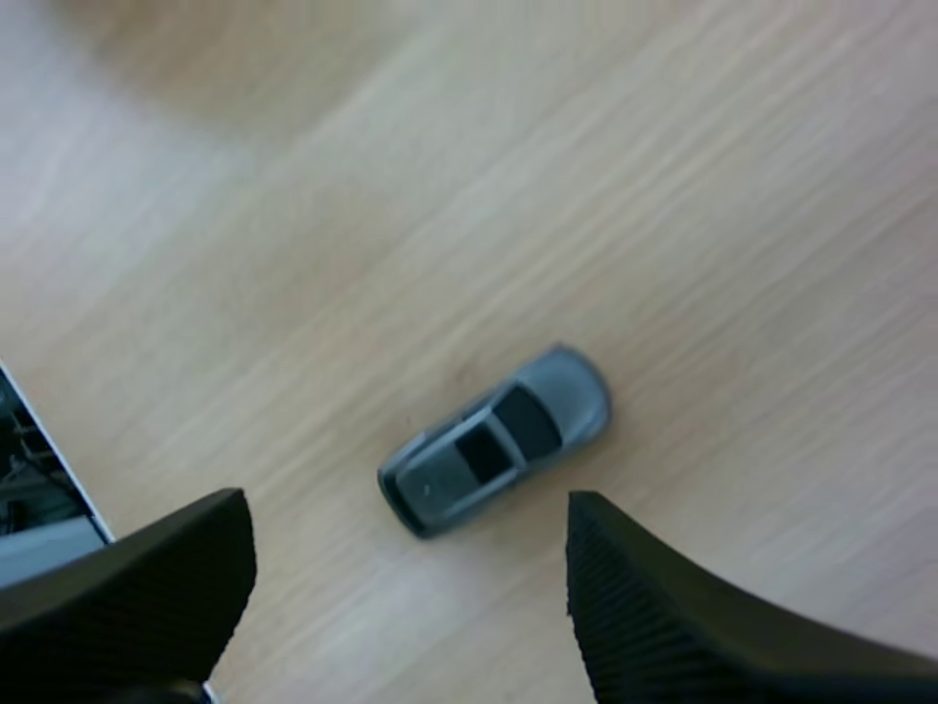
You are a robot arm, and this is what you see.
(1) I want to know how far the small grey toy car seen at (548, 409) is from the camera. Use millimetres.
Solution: 147
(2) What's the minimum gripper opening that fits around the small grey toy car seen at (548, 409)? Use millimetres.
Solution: 23
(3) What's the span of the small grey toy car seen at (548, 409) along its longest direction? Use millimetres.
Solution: 65
